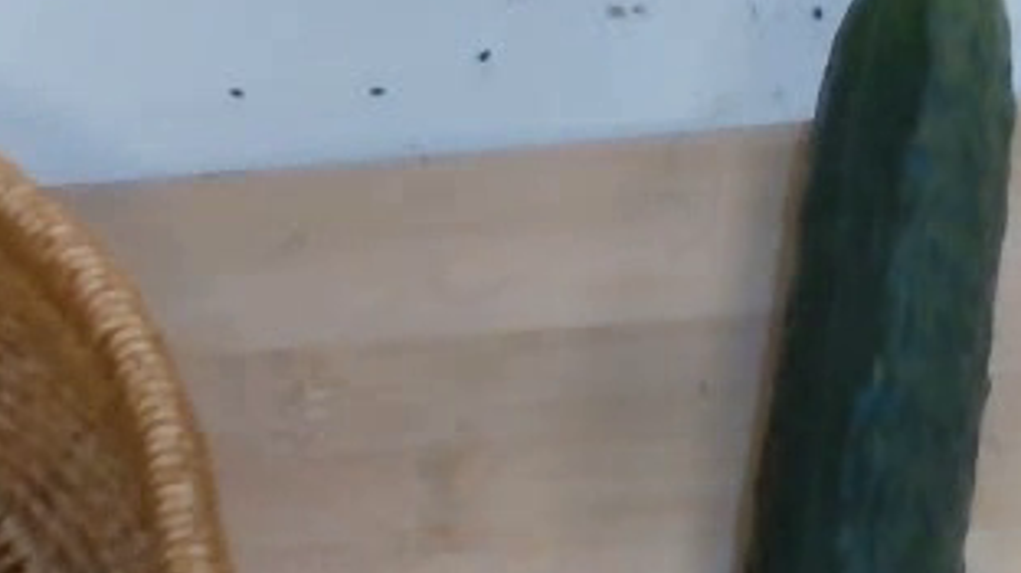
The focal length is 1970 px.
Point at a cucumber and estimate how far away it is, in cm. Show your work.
Pixel: (872, 535)
Endpoints: (752, 500), (966, 527)
Size in pixels = sqrt((966 - 752)^2 + (527 - 500)^2) = 216 px
Physical size: about 3.8 cm
Distance = focal length * physical size / size in pixels = 1970 * 3.8 / 216 = 34.7 cm
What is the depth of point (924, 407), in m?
0.352
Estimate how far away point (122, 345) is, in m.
0.333
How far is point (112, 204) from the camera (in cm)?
44.1
